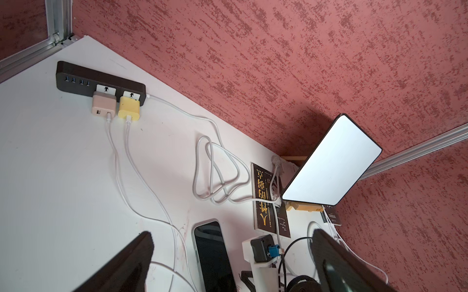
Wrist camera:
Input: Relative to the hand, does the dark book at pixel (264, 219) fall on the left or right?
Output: right
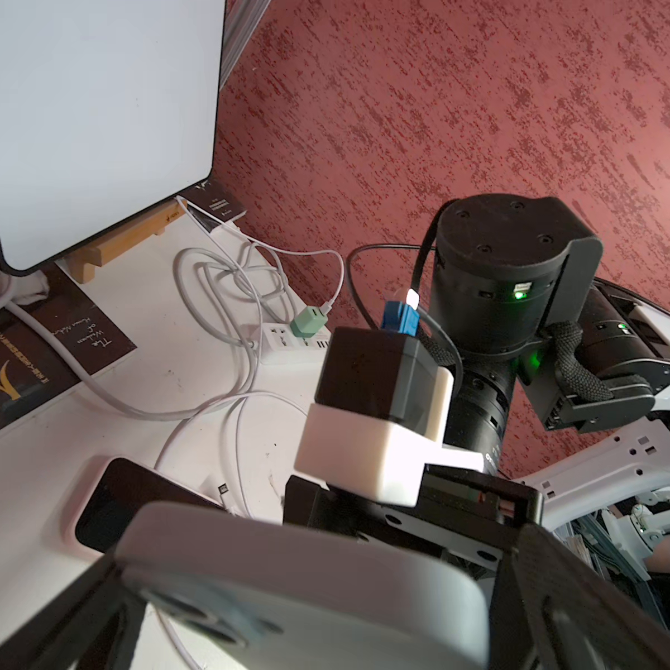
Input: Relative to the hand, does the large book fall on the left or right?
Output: left
